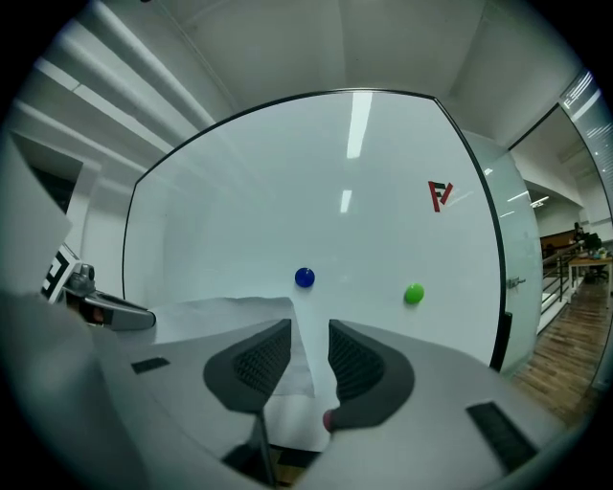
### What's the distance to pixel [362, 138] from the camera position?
about 23.0 centimeters

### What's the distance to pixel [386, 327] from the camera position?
about 18.3 centimeters

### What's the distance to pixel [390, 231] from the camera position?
about 20.1 centimeters

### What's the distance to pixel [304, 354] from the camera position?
about 19.5 centimeters

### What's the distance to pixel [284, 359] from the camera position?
about 9.2 centimeters

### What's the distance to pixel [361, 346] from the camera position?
about 6.7 centimeters

